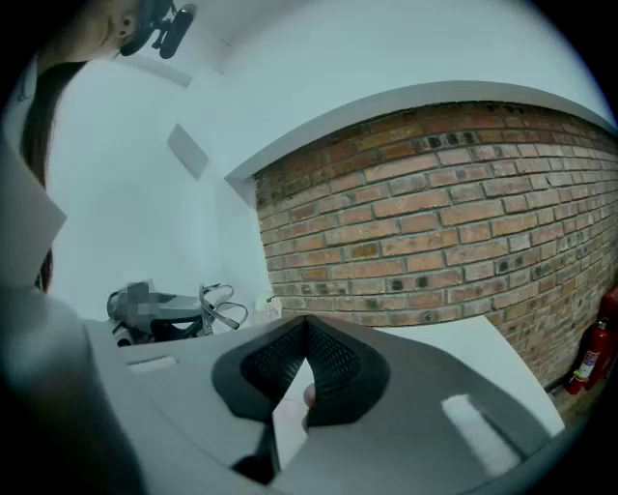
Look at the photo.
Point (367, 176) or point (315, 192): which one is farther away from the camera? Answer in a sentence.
Depth comparison of point (367, 176) and point (315, 192): the farther is point (315, 192).
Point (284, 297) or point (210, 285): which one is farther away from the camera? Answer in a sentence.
Depth comparison of point (284, 297) and point (210, 285): the farther is point (284, 297).
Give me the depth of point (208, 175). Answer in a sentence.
Point (208, 175) has a depth from the camera of 51.0 cm.
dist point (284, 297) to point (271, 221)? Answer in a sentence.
Going straight from point (284, 297) to point (271, 221) covers 33.6 cm.
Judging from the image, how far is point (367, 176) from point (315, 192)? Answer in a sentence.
Point (367, 176) and point (315, 192) are 19.1 cm apart.
